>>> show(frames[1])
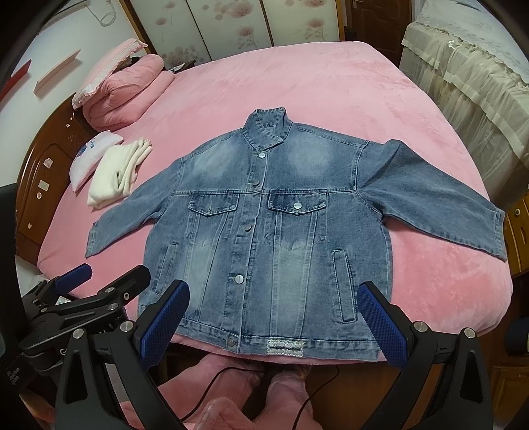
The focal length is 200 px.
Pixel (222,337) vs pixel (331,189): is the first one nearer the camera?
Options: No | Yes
Yes

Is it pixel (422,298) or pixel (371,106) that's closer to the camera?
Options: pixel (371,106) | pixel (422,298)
pixel (422,298)

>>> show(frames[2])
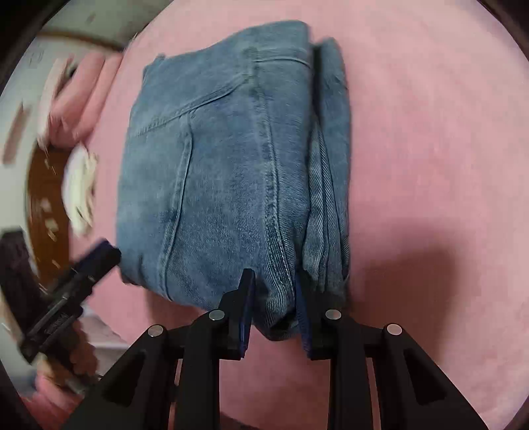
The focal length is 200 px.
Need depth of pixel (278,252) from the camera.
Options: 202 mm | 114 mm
114 mm

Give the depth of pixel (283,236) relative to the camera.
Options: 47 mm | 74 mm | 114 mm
114 mm

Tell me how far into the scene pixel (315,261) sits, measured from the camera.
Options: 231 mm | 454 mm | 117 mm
117 mm

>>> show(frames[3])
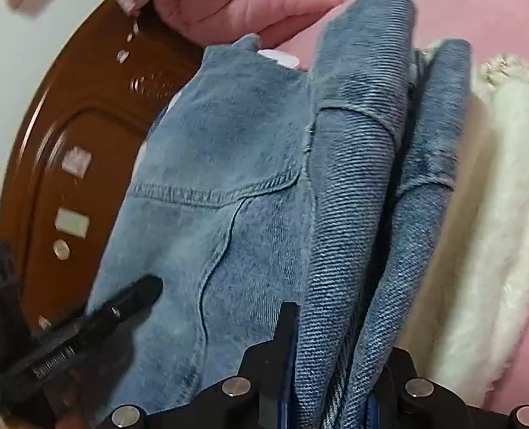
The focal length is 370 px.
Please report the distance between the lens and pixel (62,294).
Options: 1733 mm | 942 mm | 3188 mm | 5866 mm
942 mm

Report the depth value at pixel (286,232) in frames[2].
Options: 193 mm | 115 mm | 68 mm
115 mm

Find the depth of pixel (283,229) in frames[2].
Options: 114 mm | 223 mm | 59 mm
114 mm

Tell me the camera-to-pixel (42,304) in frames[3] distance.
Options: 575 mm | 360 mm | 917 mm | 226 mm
917 mm

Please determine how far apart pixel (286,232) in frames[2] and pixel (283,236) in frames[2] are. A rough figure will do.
3 mm

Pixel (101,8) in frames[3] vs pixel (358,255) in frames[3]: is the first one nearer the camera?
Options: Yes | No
No

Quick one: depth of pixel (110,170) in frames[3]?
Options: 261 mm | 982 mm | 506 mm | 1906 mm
982 mm

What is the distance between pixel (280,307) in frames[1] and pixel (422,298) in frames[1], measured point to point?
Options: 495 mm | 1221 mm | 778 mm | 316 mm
316 mm

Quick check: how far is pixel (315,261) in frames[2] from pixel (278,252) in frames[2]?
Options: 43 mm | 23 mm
23 mm

